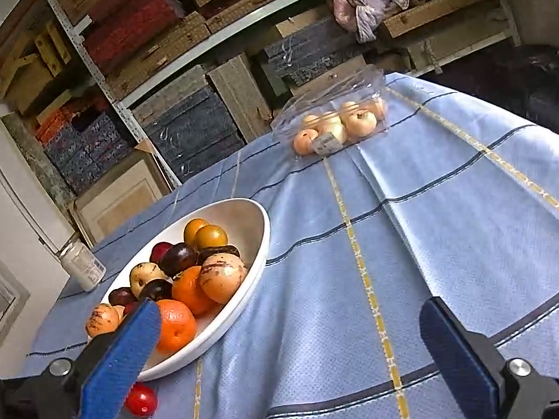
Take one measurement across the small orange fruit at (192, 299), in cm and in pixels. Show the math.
Physical size: about 4.2 cm
Edges: (182, 271), (199, 315)
Size in pixels = sqrt((199 - 182)^2 + (315 - 271)^2) = 47 px
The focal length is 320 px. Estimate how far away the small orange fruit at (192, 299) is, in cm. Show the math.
Depth = focal length * physical size / size in pixels = 320 * 4.2 / 47 = 28.6 cm
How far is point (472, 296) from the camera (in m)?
0.169
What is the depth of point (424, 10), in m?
0.988
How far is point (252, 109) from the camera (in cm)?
136.3
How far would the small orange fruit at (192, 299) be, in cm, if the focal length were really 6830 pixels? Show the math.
Depth = focal length * physical size / size in pixels = 6830 * 4.2 / 47 = 610.3 cm
